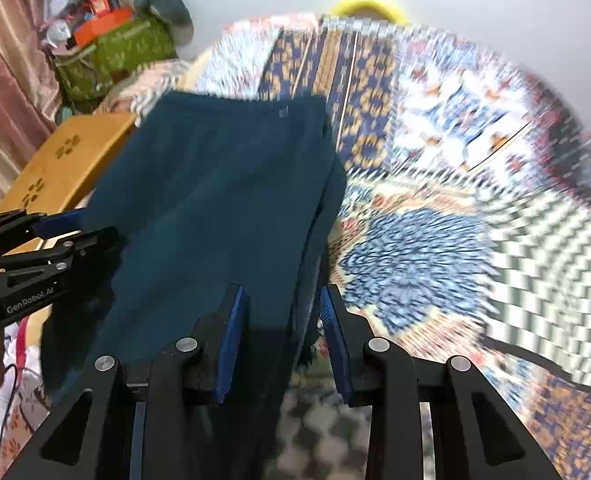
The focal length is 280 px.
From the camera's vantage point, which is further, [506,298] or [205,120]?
[205,120]

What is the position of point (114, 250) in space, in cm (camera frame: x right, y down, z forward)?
(-11.2, 0.8, 14.5)

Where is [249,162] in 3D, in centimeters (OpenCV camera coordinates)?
(-2.7, -4.6, 15.8)

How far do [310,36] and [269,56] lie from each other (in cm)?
8.2

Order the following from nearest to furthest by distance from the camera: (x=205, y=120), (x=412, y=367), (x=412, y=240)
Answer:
(x=412, y=367) → (x=205, y=120) → (x=412, y=240)

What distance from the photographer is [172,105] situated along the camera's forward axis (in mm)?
192

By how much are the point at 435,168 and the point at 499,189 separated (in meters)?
0.079

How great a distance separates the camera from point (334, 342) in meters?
0.081

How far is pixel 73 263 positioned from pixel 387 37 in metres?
0.507

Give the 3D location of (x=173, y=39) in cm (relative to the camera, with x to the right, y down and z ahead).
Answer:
(-66.0, -110.3, 111.6)

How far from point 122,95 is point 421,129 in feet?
2.438

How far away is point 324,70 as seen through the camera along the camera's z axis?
351 mm

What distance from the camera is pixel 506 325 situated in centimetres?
12.7

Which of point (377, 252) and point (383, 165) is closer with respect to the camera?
point (377, 252)

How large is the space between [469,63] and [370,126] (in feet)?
0.736

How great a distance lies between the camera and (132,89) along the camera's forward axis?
0.585 metres

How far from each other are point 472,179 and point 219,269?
0.840ft

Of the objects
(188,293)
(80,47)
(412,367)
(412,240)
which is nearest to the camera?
(412,367)

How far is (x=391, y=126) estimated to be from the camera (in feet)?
1.080

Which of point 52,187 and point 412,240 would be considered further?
point 52,187

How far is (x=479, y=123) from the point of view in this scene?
10.96 inches

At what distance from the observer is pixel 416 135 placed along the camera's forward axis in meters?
0.318

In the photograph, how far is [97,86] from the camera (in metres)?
0.968
